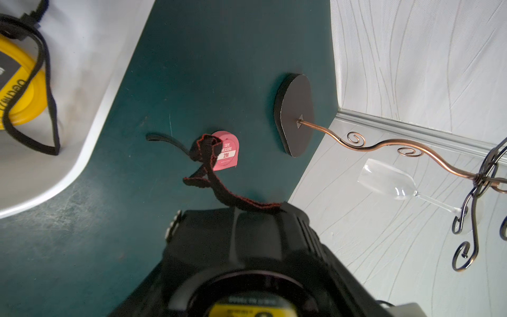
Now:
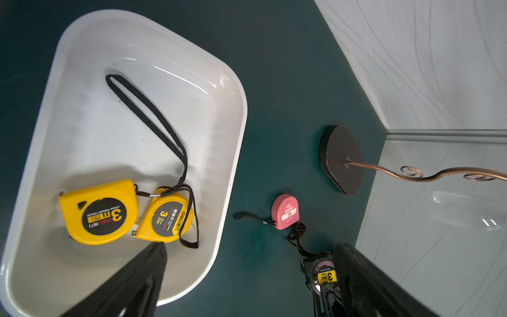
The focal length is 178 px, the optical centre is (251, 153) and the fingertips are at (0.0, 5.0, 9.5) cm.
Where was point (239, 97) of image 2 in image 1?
out of view
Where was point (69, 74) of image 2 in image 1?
out of view
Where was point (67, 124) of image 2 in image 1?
out of view
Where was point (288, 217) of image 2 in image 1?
[224, 158]
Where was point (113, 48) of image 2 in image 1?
out of view
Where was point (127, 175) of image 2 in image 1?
out of view
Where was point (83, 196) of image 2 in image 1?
out of view
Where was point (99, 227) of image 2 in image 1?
out of view
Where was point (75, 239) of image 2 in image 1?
out of view
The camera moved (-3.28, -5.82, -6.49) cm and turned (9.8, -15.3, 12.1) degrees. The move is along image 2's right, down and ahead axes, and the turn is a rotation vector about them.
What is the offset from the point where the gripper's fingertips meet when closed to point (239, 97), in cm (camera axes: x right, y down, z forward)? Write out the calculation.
In image 1: out of view, so can't triangulate
Estimated depth: about 20.6 cm
Right of the camera: about -1.4 cm
Down from the camera: about -6.0 cm
From the fingertips = (right, down, depth) - fingertips = (-1.4, -6.0, 20.6) - (0.0, 5.0, 9.5) = (-1.4, -11.0, 11.1) cm
Between the fingers? no
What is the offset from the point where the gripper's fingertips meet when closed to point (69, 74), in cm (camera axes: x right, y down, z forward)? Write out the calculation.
In image 1: out of view, so can't triangulate
Estimated depth: about 14.1 cm
Right of the camera: about -14.5 cm
Down from the camera: about -5.9 cm
From the fingertips = (right, down, depth) - fingertips = (-14.5, -5.9, 14.1) - (0.0, 5.0, 9.5) = (-14.5, -10.9, 4.6) cm
Between the fingers? no
